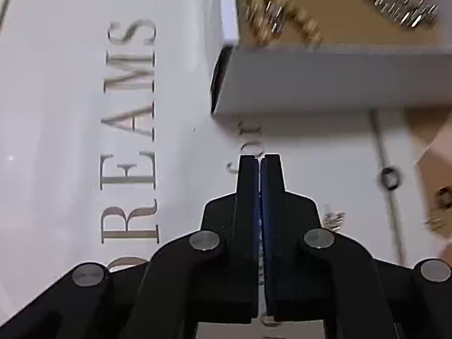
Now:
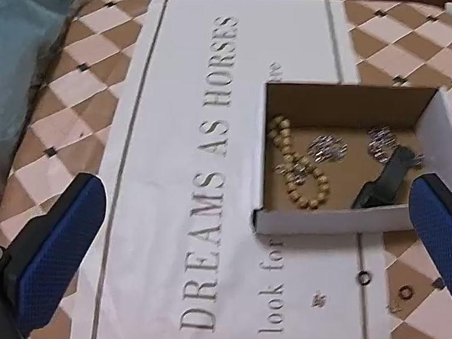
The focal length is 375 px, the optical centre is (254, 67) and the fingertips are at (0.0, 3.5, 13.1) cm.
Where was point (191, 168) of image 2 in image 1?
[104, 17]
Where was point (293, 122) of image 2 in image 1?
out of view
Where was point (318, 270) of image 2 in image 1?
[322, 167]
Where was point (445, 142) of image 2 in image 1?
out of view
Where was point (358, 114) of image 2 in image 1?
out of view
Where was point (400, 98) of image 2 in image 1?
out of view
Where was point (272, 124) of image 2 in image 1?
out of view
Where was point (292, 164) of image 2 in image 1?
[264, 3]
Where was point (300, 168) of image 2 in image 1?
[275, 10]
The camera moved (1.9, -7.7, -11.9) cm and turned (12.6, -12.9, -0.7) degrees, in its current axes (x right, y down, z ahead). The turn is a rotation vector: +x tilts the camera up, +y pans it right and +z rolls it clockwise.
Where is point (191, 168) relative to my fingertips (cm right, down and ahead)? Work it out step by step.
Same point in image 1: (104, 17)
Lens distortion: too large to triangulate
Depth by eye ≈ 33.9 cm
Right of the camera ≈ -5.9 cm
Down from the camera ≈ 9.5 cm
From the fingertips = (right, down, depth) - fingertips = (-5.9, 9.5, 33.9) - (0.0, 3.5, 13.1) = (-5.9, 6.0, 20.8) cm
Between the fingers? no
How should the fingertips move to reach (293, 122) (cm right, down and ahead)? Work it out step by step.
Same point in image 1: out of view, so can't triangulate
Depth by eye ≈ 36.2 cm
Right of the camera = (x - centre x) × depth / focal length = (293 - 254) × 36.2 / 375 = 3.8 cm
Down from the camera = (y - centre y) × depth / focal length = (122 - 67) × 36.2 / 375 = 5.3 cm
From the fingertips = (right, down, depth) - fingertips = (3.8, 5.3, 36.2) - (0.0, 3.5, 13.1) = (3.8, 1.8, 23.1) cm
Between the fingers? no
